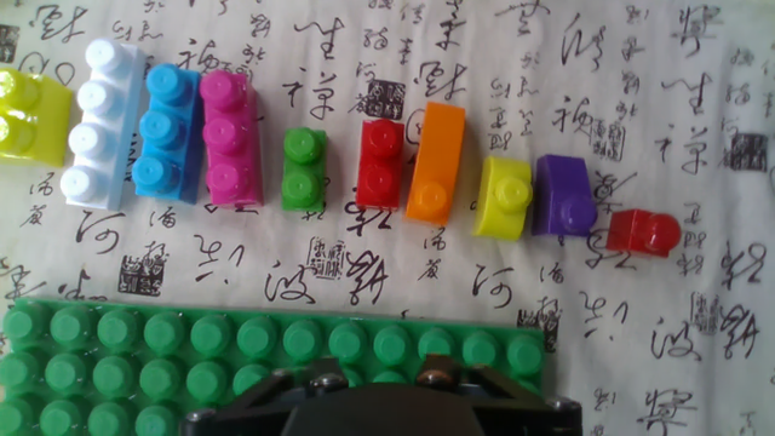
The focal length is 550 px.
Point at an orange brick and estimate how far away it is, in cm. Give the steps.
Position in the image: (437, 164)
Endpoints: (417, 159), (457, 167)
Size in pixels = sqrt((457 - 417)^2 + (167 - 159)^2) = 41 px
Physical size ≈ 3.0 cm
Depth = focal length * physical size / size in pixels = 550 * 3.0 / 41 = 40.2 cm
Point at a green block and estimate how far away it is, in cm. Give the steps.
Position in the image: (305, 139)
Endpoints: (301, 209), (305, 127)
Size in pixels = sqrt((305 - 301)^2 + (209 - 127)^2) = 82 px
Physical size ≈ 6.0 cm
Depth = focal length * physical size / size in pixels = 550 * 6.0 / 82 = 40.2 cm
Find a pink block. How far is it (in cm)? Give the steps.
Position in the image: (230, 132)
Endpoints: (226, 73), (235, 206)
Size in pixels = sqrt((235 - 226)^2 + (206 - 73)^2) = 133 px
Physical size ≈ 9.2 cm
Depth = focal length * physical size / size in pixels = 550 * 9.2 / 133 = 38.0 cm
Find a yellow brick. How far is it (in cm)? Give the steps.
Position in the image: (504, 188)
Endpoints: (499, 237), (510, 159)
Size in pixels = sqrt((510 - 499)^2 + (237 - 159)^2) = 79 px
Physical size ≈ 5.9 cm
Depth = focal length * physical size / size in pixels = 550 * 5.9 / 79 = 41.1 cm
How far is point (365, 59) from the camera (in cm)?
44.3
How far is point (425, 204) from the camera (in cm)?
38.0
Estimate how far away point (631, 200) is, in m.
0.444
